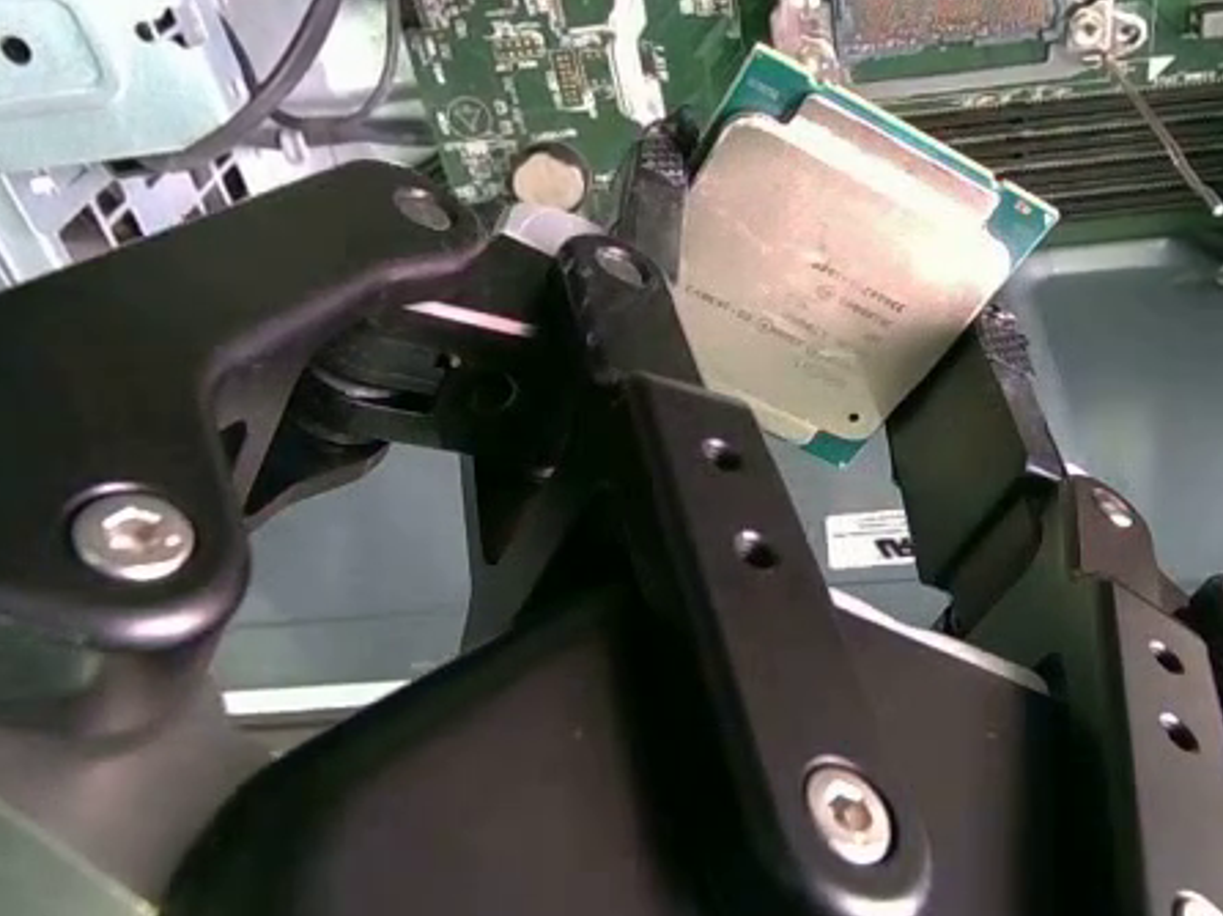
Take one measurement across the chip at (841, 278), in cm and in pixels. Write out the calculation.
Actual size: about 4.2 cm
Edges: (687, 192), (953, 340)
Apparent size = sqrt((953 - 687)^2 + (340 - 192)^2) = 304 px
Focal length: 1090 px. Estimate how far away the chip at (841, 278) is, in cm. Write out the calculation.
Depth = focal length * actual size / apparent size = 1090 * 4.2 / 304 = 15.1 cm
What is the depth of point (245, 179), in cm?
32.0
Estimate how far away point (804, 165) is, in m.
0.137
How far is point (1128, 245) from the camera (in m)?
0.320
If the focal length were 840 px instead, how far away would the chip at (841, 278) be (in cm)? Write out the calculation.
Depth = focal length * actual size / apparent size = 840 * 4.2 / 304 = 11.6 cm
